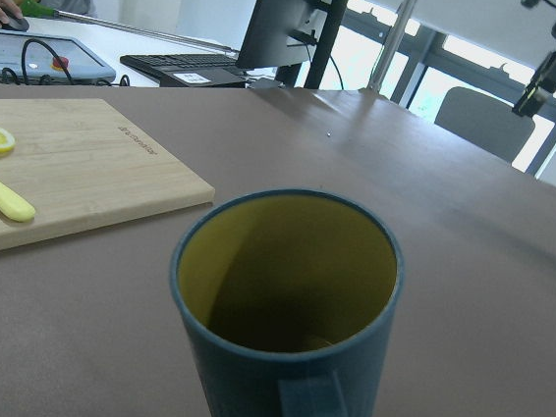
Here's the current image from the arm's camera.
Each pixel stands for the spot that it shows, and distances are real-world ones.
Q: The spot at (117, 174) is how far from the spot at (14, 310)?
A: roughly 193 mm
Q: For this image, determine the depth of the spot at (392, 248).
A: roughly 161 mm
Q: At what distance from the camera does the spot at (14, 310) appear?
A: roughly 313 mm
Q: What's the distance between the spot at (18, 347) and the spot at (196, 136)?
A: roughly 425 mm
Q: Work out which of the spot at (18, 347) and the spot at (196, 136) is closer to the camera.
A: the spot at (18, 347)
